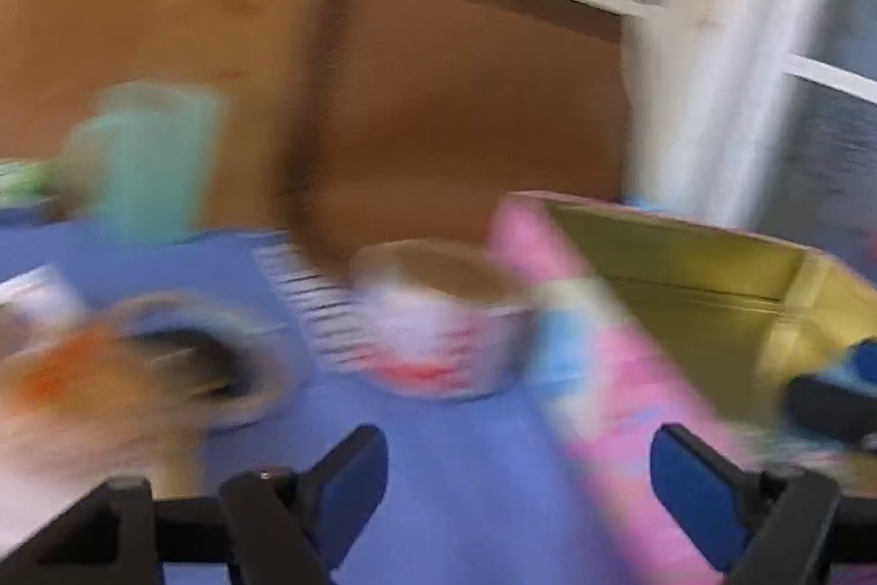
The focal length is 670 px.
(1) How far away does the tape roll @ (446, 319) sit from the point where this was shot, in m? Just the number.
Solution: 0.315
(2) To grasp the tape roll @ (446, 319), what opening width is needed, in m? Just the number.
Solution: 0.085
